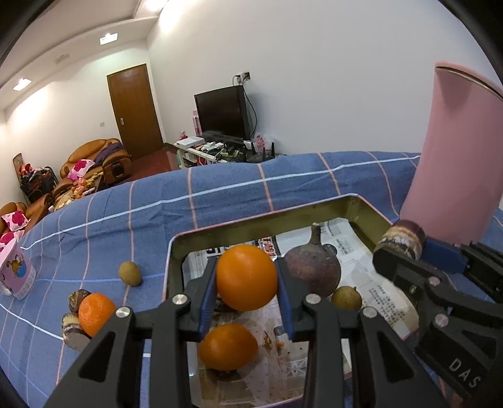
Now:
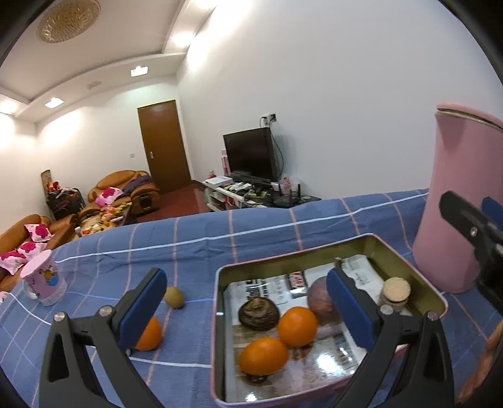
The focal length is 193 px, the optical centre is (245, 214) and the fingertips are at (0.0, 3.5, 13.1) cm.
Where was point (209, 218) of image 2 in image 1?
[166, 178]
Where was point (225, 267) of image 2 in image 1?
[179, 235]
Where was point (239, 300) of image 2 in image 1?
[199, 273]
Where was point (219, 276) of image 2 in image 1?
[173, 246]
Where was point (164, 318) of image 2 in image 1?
[122, 299]
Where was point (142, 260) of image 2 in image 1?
[99, 233]
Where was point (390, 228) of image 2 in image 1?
[376, 190]
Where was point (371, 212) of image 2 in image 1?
[354, 170]
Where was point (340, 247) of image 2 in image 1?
[318, 208]
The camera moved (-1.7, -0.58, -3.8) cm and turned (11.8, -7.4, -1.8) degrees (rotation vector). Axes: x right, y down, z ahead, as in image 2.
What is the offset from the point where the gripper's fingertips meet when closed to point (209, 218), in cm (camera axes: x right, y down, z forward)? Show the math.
Same point in image 1: (166, 178)
Lens distortion: too large to triangulate
Estimated depth ≈ 29.3 cm
Right of the camera = (x − centre x) × depth / focal length = (209 − 245) × 29.3 / 193 = -5.5 cm
Down from the camera = (y − centre y) × depth / focal length = (218 − 214) × 29.3 / 193 = 0.6 cm
Offset = (right, down, depth) − fingertips = (-5.5, 0.6, 29.3) − (0.0, 3.5, 13.1) = (-5.5, -2.9, 16.2) cm
Between the fingers? no
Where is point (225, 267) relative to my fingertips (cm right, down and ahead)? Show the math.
Same point in image 1: (179, 235)
Lens distortion: small
Without the rotation = (179, 235) rotated by (-11.8, 7.4, 1.8) degrees = (202, 273)
Shift in x = 202 − 225 = -23 px
Pixels from centre = 202 − 245 = -43 px
Depth = (focal length × move right − pixels from centre × move ahead) / shift = (193 × (-1.7) − (-43) × (-3.8)) / (-23) = (-328.1 − 163.4) / (-23) = -491.5 / (-23) = 21.4 cm
Right of the camera ≈ -2.4 cm
Down from the camera ≈ 6.0 cm
Offset = (right, down, depth) − fingertips = (-2.4, 6.0, 21.4) − (0.0, 3.5, 13.1) = (-2.4, 2.5, 8.3) cm
Between the fingers? no
